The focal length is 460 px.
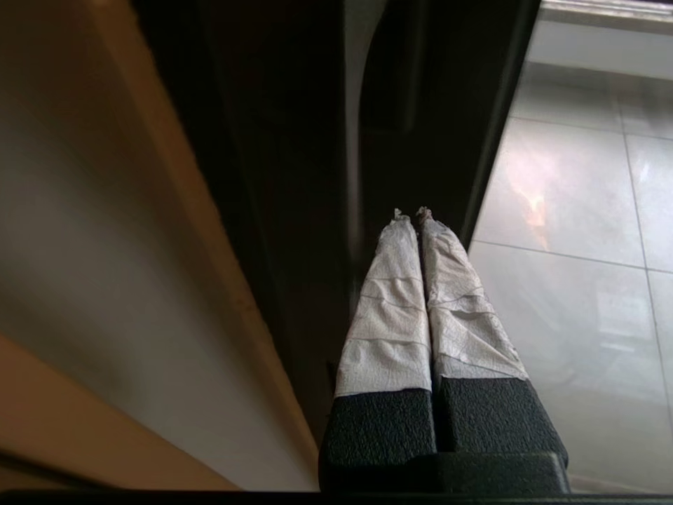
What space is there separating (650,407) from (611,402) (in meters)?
0.095

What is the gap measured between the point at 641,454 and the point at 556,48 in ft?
4.496

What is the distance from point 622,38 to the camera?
1.537m

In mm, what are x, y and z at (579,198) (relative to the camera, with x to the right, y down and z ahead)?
(784, -173, 1401)

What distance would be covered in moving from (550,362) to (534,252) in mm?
343

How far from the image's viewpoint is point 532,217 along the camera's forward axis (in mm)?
1372

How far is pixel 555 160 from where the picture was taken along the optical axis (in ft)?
4.884

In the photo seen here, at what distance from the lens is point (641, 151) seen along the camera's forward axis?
4.849 feet

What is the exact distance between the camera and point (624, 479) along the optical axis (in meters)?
0.965

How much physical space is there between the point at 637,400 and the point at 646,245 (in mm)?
488

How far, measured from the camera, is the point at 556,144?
5.013ft

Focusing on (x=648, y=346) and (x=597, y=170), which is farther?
(x=597, y=170)

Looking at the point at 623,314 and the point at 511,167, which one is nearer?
the point at 623,314

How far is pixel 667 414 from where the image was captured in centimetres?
102.2

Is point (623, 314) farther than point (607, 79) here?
No

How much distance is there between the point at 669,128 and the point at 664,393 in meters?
1.005

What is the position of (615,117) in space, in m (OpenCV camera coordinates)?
(1.022, -0.495, 1.577)

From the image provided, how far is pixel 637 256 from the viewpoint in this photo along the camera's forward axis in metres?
1.266

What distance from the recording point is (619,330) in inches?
45.10

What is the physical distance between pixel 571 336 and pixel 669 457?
34.3 cm

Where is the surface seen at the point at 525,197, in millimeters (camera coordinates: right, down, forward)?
(608, -176, 1414)
